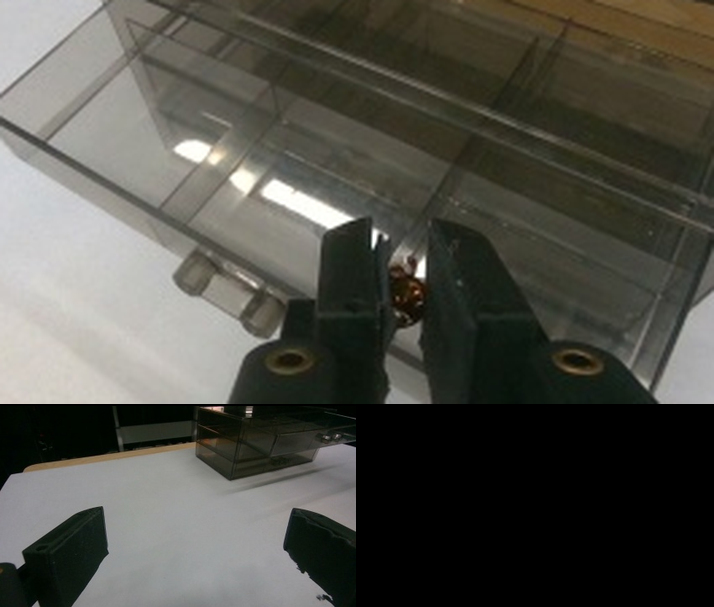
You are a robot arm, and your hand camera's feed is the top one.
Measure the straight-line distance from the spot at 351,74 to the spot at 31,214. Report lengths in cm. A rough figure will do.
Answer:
~19 centimetres
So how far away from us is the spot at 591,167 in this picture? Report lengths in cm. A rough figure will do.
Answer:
~16 centimetres
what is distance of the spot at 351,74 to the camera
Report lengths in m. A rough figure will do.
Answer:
~0.19 metres
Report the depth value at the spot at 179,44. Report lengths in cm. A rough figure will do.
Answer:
~22 centimetres
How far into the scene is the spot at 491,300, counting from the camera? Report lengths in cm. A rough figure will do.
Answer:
~8 centimetres
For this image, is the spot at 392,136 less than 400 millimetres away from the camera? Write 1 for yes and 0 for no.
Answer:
1
